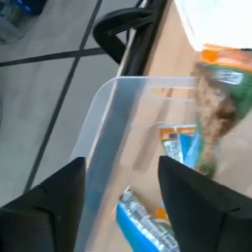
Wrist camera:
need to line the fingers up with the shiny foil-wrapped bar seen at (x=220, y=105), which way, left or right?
right
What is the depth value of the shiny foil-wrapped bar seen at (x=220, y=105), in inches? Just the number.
5.1
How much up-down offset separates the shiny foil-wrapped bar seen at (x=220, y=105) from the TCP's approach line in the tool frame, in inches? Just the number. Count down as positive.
-0.9
